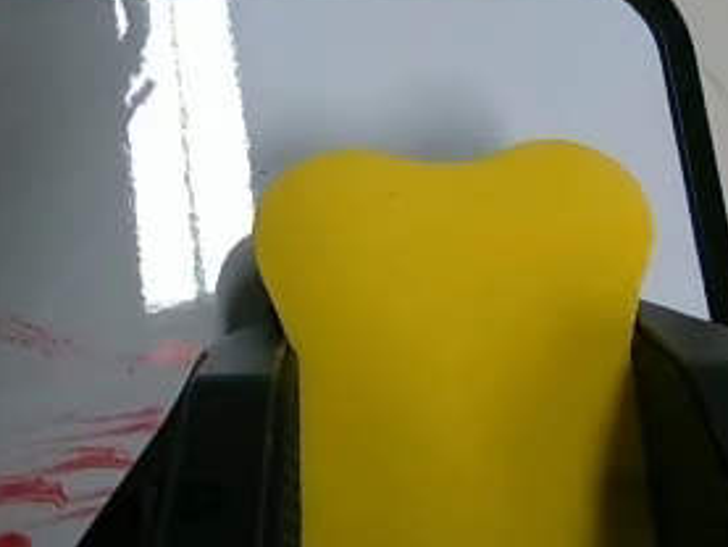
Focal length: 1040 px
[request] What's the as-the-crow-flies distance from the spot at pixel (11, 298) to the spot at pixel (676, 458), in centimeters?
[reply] 6.2 centimeters.
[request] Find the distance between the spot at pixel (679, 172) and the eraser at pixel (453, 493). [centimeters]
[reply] 5.3 centimeters.
